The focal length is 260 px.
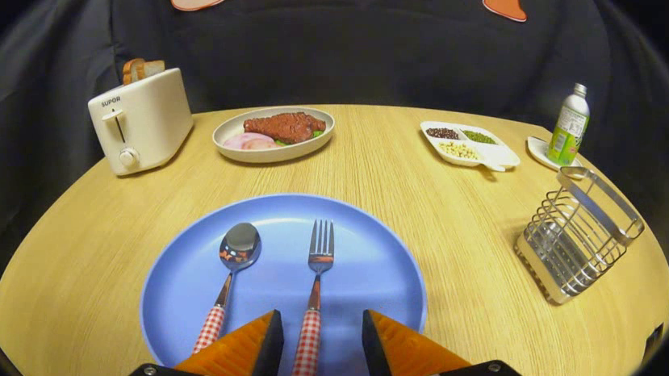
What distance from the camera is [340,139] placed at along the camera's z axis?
437mm

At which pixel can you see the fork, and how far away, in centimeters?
[312,319], 14.5 centimeters

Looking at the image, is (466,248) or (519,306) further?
(466,248)

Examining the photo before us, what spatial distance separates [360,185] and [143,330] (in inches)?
11.07

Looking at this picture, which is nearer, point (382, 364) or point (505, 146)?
point (382, 364)

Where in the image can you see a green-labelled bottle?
[568,126]

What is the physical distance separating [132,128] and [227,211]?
0.250 meters

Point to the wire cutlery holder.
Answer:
[579, 231]

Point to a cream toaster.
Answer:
(140, 120)

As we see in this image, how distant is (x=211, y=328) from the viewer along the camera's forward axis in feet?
0.408

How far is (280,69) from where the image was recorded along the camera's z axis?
0.657 m

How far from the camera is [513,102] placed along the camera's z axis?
65.1 cm

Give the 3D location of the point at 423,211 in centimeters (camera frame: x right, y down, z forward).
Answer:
(9.7, 2.8, 27.6)

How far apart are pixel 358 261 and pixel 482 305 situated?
11.5cm

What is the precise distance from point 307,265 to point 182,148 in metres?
0.374

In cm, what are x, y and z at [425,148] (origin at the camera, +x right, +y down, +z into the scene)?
(14.9, -7.5, 41.1)

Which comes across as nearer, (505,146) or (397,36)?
(505,146)

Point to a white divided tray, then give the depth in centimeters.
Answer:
(468,144), 39.6 centimeters

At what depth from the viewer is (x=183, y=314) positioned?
0.153 metres

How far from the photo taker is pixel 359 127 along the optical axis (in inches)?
19.27

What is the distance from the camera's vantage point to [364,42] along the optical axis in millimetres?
591

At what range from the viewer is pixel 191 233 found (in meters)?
0.207

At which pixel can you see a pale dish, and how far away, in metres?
(273, 134), 0.416 metres
